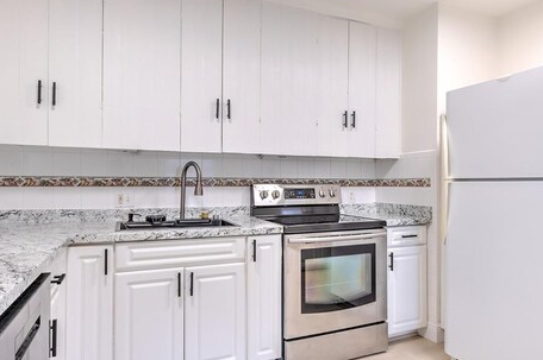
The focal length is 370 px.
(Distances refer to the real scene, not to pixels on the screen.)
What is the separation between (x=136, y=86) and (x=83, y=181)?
0.71 meters

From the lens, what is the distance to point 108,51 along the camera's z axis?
2202mm

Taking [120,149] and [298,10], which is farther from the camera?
[298,10]

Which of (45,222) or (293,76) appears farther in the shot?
(293,76)

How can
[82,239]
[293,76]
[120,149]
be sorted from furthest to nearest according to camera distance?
[293,76]
[120,149]
[82,239]

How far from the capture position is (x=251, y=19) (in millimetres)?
2564

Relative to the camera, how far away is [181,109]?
7.80 ft

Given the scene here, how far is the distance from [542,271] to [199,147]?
79.7 inches

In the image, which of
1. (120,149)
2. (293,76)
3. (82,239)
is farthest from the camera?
(293,76)

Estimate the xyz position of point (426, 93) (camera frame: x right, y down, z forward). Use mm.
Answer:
(1196, -670, 2862)

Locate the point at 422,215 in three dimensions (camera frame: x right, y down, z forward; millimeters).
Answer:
(1160, 275, 2869)

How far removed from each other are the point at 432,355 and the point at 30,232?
260 centimetres

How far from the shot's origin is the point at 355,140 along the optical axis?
2.93m

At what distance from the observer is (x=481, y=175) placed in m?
2.16

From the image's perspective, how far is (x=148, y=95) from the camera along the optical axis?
2.30m

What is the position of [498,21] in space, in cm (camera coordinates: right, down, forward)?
(186, -130, 305)

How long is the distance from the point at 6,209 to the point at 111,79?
1011 mm

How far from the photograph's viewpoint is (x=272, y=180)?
2.94 metres

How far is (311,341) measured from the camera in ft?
7.61

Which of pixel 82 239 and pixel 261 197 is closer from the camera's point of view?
pixel 82 239

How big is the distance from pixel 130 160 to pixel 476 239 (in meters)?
2.25

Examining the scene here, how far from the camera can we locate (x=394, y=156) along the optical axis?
121 inches

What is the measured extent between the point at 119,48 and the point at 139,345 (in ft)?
5.58
